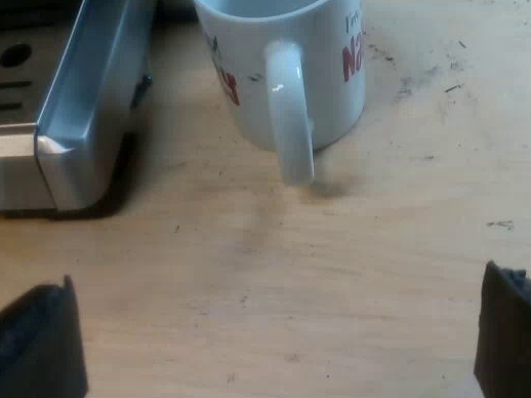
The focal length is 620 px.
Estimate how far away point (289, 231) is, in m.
0.323
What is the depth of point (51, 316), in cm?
8.9
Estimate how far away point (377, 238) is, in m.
0.312
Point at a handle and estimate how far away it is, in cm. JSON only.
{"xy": [286, 98], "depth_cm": 27.3}
